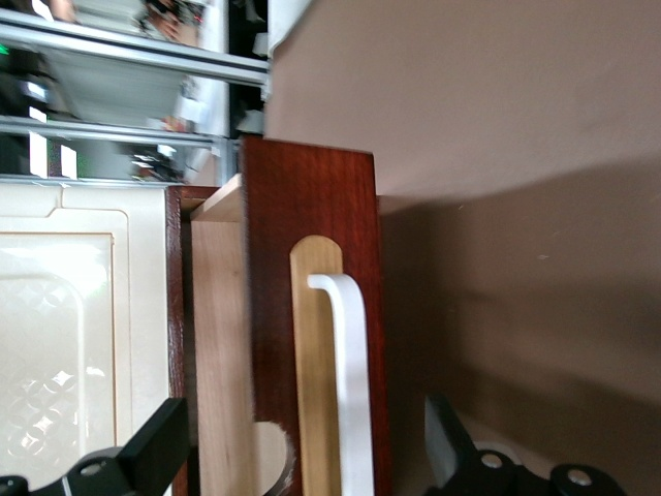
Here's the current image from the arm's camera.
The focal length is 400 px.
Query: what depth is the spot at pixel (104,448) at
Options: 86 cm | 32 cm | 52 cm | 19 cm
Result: 32 cm
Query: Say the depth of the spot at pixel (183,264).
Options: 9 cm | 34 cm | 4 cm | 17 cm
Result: 34 cm
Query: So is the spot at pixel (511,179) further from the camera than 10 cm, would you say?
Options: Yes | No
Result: Yes
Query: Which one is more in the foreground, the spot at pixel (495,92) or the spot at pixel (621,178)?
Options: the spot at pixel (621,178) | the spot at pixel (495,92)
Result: the spot at pixel (621,178)
